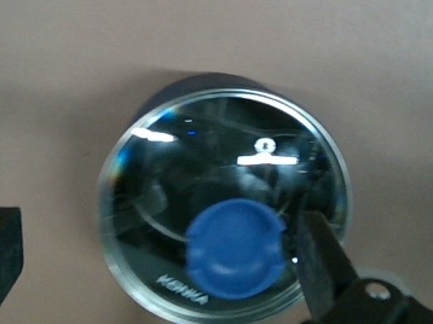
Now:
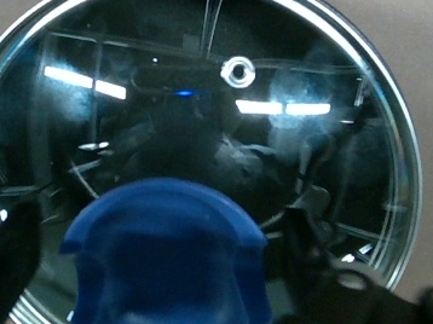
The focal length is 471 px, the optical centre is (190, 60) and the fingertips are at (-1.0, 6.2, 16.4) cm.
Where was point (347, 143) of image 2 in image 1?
[314, 188]
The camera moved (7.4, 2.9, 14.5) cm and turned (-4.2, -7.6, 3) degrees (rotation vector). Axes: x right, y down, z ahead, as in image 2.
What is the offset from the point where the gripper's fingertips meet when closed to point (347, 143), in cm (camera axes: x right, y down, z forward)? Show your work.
Same point in image 1: (314, 188)
Lens distortion: small
Without the rotation = (314, 188) rotated by (4.2, 7.6, -3) degrees = (387, 148)
Disparity in x = 387 - 347 = 40 px
Pixels from centre = 387 - 190 = 197 px
Depth = (focal length * move right - pixels from centre * move ahead) / disparity = (471 * 7.4 - 197 * 14.5) / 40 = (3485.4 - 2856.5) / 40 = 628.9 / 40 = 15.7 cm
Right of the camera = (x - centre x) * depth / focal length = (347 - 190) * 15.7 / 471 = 5.2 cm
Down from the camera = (y - centre y) * depth / focal length = (143 - 60) * 15.7 / 471 = 2.8 cm
Offset = (right, down, depth) - fingertips = (5.2, 2.8, 15.7) - (-1.0, 6.2, 16.4) = (6.2, -3.4, -0.7) cm
If I closed now, would that point be between the fingertips? no
